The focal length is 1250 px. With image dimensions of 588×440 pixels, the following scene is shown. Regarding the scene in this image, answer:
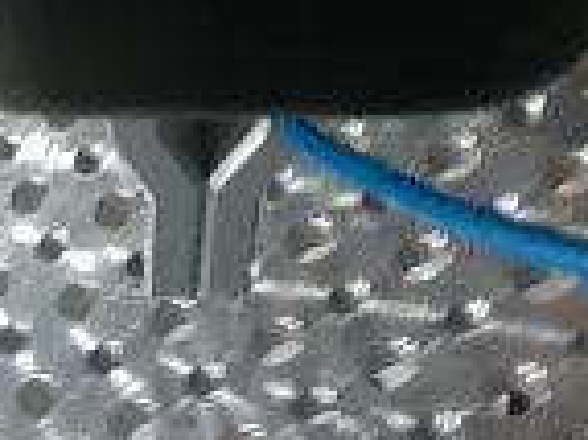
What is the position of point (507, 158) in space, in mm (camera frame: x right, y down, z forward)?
(37, -11, 226)

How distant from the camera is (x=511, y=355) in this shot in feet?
0.68

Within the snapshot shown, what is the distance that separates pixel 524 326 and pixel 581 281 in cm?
1.2

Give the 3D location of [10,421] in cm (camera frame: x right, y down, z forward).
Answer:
(-5.1, 3.7, 22.3)

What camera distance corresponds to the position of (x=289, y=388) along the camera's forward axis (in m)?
0.21

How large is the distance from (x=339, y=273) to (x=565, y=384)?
42 mm

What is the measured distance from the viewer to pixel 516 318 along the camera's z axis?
0.692 ft

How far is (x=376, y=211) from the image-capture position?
8.94 inches

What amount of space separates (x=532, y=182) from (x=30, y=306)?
3.68 inches

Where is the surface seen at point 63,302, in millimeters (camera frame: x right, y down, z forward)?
(-43, 16, 233)

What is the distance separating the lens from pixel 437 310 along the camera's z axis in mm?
215

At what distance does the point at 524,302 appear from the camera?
21.2cm

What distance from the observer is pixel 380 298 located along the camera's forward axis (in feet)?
0.71

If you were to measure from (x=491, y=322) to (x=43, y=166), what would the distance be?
0.10 metres

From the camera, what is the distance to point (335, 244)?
225mm

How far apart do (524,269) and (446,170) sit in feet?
0.08

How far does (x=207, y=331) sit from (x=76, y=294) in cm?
2.8

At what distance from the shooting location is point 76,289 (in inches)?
9.18
